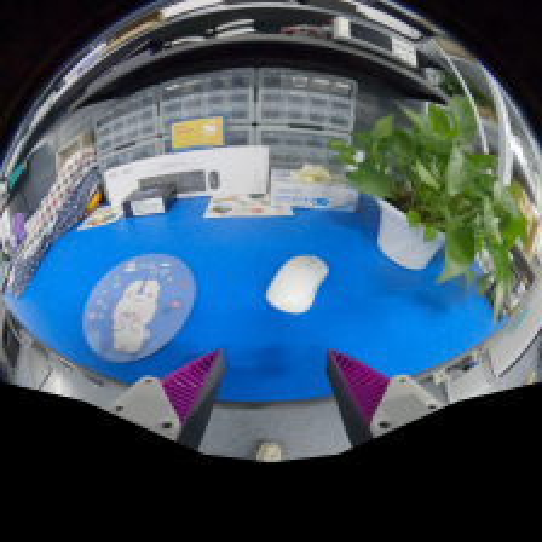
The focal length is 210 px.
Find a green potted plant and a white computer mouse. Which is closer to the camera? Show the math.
Green potted plant: pixel (427, 180), depth ≈ 19.2 cm
White computer mouse: pixel (293, 289), depth ≈ 27.4 cm
Comparison: 19.2 < 27.4
Closer to the camera: green potted plant
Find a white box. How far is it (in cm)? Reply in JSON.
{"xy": [223, 170], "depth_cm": 50.6}
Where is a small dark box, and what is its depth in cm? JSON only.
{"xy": [153, 199], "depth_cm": 45.3}
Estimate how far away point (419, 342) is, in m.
0.233
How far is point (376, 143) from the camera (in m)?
0.266
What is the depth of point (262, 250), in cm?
37.7
